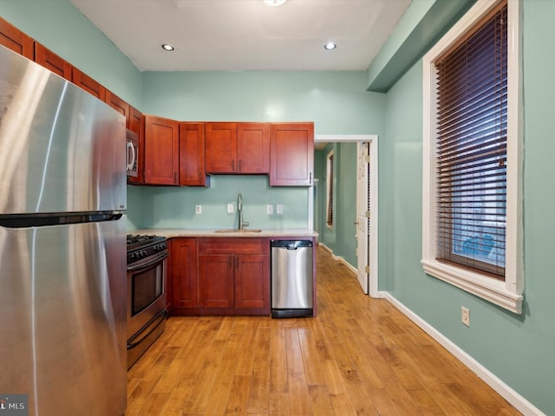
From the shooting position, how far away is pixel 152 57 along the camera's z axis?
3278 millimetres

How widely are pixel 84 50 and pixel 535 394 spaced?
4176 mm

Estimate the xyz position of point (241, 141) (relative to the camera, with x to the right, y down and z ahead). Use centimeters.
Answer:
(-42, -80, 331)

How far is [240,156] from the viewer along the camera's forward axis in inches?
131

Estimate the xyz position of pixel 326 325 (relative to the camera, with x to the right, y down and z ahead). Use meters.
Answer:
(0.50, 1.18, 2.81)

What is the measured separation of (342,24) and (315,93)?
0.97 meters

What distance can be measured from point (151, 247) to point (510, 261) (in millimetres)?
2646

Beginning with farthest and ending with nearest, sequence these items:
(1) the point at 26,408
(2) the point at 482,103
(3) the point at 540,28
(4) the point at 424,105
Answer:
(4) the point at 424,105 > (2) the point at 482,103 > (3) the point at 540,28 > (1) the point at 26,408

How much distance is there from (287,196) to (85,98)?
2.74 m

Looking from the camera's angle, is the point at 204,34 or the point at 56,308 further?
the point at 204,34

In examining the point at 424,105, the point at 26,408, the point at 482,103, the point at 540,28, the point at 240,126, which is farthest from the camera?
the point at 240,126

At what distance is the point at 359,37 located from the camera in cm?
294

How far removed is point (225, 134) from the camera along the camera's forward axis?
10.9 ft

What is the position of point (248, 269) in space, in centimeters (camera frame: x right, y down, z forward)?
(-31, 67, 303)

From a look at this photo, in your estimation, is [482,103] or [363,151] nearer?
[482,103]

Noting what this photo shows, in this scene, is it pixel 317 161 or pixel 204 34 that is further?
pixel 317 161

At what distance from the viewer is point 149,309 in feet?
7.80

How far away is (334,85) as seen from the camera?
12.0 feet

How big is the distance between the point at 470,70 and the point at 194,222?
128 inches

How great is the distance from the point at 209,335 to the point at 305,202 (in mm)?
1949

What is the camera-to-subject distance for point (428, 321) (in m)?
2.64

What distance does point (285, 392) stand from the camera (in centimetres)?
180

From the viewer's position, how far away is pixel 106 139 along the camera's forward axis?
1289mm
